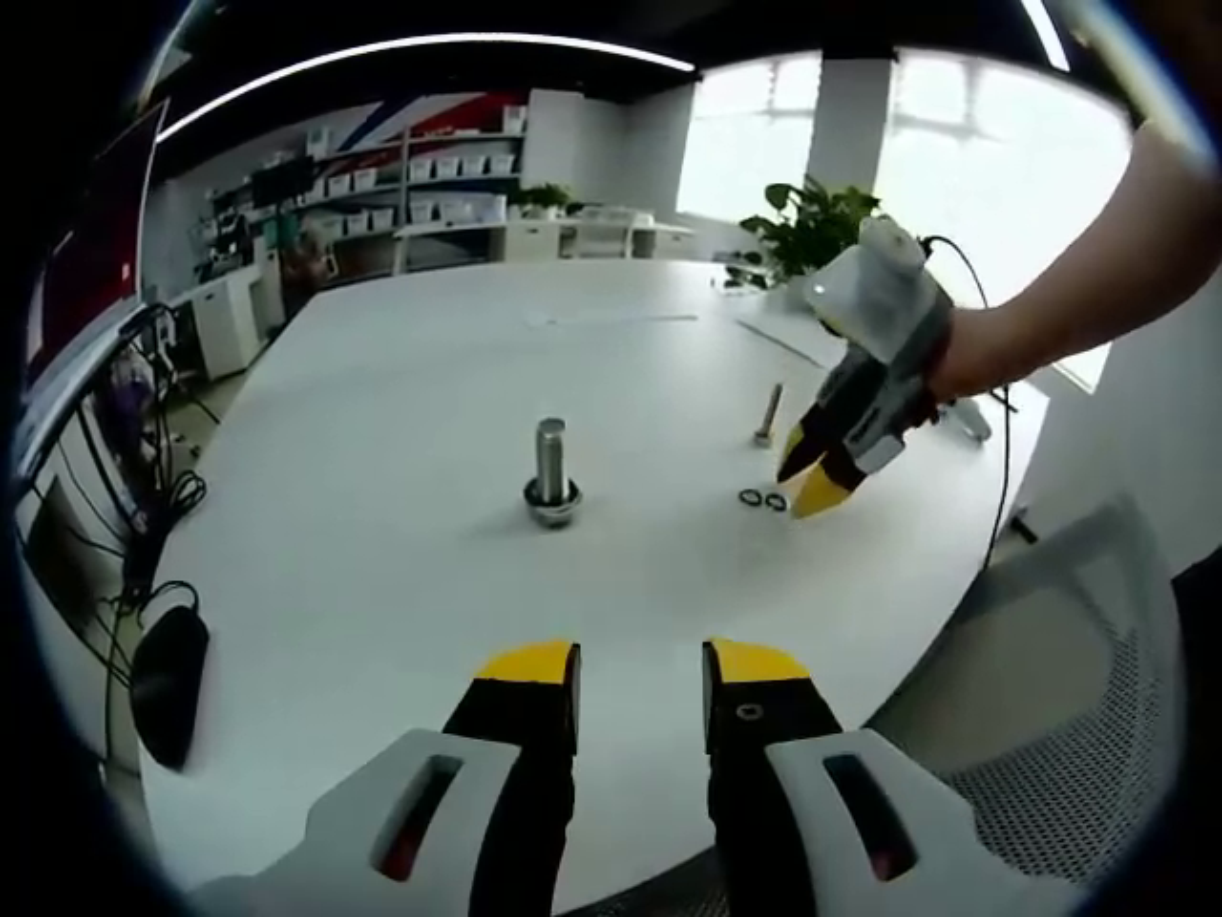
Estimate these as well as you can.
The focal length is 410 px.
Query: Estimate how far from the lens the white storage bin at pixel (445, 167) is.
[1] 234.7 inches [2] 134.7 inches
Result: [2]
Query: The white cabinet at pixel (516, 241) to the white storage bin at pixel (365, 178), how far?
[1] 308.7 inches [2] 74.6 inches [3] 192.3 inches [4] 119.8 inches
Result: [4]
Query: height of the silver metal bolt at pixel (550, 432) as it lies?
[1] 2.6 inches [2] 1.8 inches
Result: [1]
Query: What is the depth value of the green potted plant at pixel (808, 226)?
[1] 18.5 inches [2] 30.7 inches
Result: [2]
